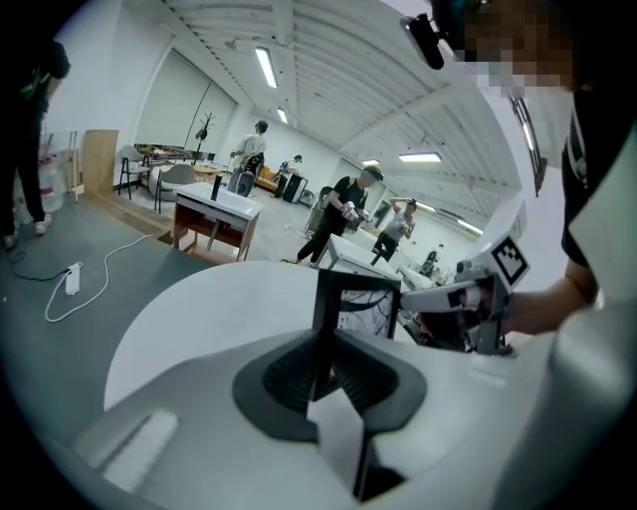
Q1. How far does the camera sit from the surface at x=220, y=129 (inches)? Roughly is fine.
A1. 134 in

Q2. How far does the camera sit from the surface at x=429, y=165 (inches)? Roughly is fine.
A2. 112 in

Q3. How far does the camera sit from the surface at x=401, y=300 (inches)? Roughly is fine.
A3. 8 in

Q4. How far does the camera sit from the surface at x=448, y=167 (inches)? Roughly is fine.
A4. 94 in

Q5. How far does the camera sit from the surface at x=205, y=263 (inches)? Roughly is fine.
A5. 42 in

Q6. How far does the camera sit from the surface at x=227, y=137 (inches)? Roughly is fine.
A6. 152 in

